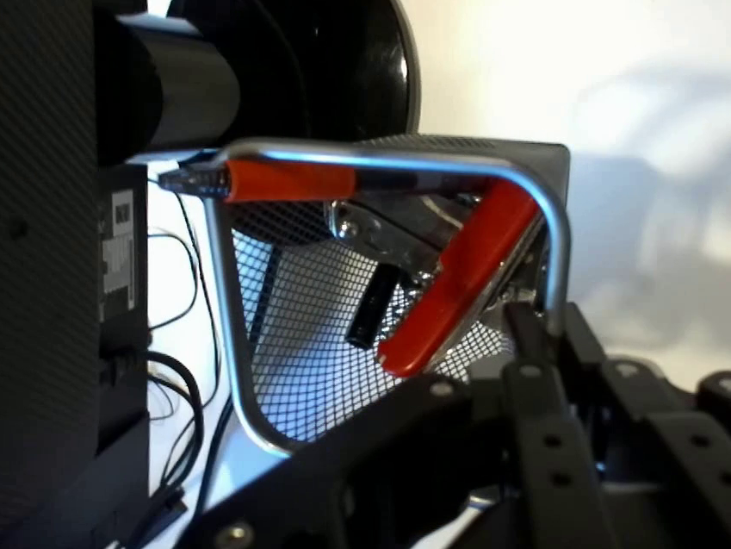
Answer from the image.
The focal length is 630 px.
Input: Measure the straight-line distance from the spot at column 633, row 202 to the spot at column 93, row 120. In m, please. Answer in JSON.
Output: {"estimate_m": 0.288}
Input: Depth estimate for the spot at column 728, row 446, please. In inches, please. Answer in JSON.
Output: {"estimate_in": 3.6}
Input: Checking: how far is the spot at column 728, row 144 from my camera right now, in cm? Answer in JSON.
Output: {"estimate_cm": 33.6}
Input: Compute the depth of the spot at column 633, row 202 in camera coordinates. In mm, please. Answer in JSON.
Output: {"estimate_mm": 365}
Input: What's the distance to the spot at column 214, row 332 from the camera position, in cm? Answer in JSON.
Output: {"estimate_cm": 51.6}
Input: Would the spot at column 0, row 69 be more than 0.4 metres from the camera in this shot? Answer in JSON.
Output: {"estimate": false}
